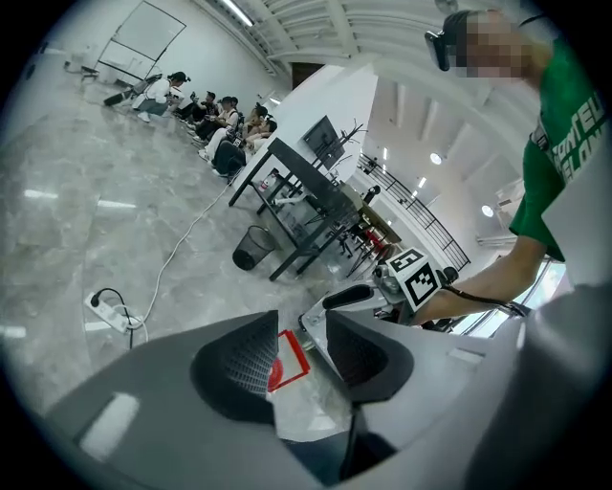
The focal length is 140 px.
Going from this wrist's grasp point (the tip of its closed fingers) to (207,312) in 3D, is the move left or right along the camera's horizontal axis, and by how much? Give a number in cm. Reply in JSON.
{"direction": "left", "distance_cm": 48.8}

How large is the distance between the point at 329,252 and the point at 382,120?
22.028 feet

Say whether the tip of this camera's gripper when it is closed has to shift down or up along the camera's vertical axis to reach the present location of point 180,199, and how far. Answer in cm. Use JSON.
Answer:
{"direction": "up", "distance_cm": 37.6}

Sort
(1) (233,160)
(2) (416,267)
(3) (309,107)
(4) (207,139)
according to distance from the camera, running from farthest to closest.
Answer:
1. (4) (207,139)
2. (1) (233,160)
3. (3) (309,107)
4. (2) (416,267)

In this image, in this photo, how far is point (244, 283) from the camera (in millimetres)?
925

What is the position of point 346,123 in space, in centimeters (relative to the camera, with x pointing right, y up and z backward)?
(98.6, 265.3, -272.0)

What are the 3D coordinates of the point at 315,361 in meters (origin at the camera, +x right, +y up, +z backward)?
(0.083, -0.876, -0.858)

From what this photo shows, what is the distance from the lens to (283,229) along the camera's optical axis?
1200 mm

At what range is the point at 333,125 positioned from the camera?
2587 mm

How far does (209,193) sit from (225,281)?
1.02 m

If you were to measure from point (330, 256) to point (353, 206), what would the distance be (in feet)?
3.11

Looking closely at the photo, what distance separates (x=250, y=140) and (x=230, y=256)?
5.206ft

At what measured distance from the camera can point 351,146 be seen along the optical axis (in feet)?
11.21

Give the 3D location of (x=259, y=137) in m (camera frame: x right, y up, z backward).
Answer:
(-0.583, 1.360, -1.644)

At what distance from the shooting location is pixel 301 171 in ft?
3.38

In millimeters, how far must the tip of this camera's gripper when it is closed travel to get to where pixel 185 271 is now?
854

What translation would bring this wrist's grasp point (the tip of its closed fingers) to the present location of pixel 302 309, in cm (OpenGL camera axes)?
(-1.6, -54.8, -105.8)

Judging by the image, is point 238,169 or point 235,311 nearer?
point 235,311

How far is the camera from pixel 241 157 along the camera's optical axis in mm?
1710

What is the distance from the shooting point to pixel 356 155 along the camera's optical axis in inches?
153.92

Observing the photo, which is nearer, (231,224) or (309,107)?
(231,224)

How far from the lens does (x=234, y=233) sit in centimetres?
120.9

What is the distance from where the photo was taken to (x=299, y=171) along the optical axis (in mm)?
1036

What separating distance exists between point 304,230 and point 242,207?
80.8 cm

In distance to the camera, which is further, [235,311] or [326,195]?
[326,195]

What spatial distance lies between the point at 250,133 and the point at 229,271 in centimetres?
183.4

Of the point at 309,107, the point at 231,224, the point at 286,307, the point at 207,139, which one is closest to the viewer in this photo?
the point at 286,307
